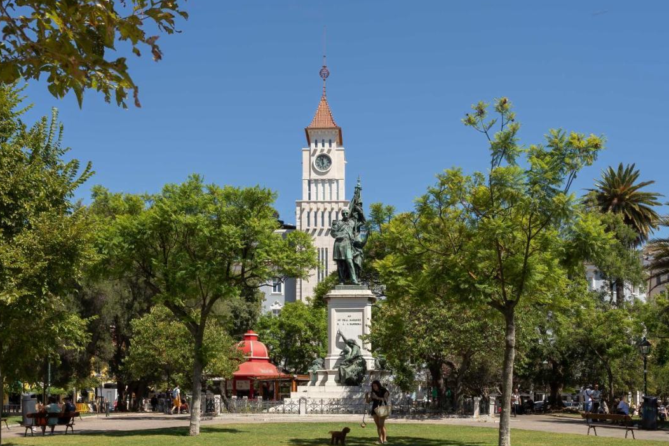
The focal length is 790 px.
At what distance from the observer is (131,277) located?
48524 mm

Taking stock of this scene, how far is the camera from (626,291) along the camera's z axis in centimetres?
7614

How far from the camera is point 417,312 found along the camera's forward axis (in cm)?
3667

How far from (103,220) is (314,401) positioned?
13.4 m

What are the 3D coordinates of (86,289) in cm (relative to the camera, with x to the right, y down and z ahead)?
(-1450, 387, 4625)

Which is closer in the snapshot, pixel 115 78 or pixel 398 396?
pixel 115 78

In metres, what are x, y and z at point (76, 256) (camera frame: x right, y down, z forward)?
(-5.76, 0.74, 17.70)

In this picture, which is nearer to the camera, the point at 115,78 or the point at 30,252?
the point at 115,78

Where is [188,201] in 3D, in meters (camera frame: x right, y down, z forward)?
(-4.30, -0.63, 23.25)

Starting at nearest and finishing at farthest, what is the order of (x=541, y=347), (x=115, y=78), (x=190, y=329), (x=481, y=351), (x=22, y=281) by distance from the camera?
(x=115, y=78) < (x=22, y=281) < (x=190, y=329) < (x=481, y=351) < (x=541, y=347)

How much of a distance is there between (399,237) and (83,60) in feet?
50.7

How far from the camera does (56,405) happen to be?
2722 cm

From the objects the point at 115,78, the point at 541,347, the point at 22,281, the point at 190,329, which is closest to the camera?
the point at 115,78

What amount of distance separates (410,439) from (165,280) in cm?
866

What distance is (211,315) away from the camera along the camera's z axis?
2927 centimetres

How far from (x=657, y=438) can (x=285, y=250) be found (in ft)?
40.8

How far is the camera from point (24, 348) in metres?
18.1

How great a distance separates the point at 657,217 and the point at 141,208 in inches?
1462

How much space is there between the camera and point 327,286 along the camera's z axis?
62204mm

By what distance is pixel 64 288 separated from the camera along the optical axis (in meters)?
18.0

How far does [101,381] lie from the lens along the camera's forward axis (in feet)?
180

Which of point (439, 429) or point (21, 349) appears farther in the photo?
point (439, 429)

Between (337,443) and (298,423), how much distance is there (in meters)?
9.51
